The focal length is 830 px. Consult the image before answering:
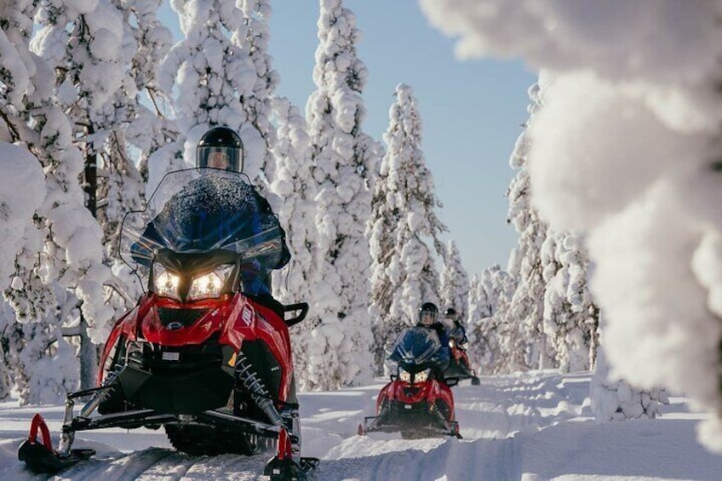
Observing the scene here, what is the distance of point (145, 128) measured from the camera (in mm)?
17953

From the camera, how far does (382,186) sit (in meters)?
37.9

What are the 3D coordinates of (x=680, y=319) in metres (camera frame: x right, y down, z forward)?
(0.39, 0.10, 1.02)

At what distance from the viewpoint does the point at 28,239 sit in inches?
413

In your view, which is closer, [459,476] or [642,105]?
[642,105]

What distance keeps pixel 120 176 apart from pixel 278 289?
10.1 m

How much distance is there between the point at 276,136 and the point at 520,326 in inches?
715

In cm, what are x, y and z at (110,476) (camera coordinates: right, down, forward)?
(-150, 141, 499)

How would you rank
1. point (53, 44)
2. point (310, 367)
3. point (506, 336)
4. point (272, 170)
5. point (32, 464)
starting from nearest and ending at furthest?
point (32, 464), point (53, 44), point (272, 170), point (310, 367), point (506, 336)

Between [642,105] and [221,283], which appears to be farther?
[221,283]

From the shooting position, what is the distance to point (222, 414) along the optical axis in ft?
16.5

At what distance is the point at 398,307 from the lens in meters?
37.8

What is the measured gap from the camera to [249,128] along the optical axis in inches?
780

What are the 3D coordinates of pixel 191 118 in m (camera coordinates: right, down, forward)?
(-3.99, -2.86, 19.55)

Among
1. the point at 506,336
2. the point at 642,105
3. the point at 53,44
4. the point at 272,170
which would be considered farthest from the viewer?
the point at 506,336

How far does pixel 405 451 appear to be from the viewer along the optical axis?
5988 mm

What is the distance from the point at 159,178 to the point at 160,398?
13796mm

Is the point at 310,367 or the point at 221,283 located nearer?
the point at 221,283

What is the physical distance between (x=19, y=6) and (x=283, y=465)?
808cm

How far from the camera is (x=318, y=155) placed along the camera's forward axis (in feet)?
102

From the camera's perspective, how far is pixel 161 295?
503 cm

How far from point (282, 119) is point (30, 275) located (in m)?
18.1

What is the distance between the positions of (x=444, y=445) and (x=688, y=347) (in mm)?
5288
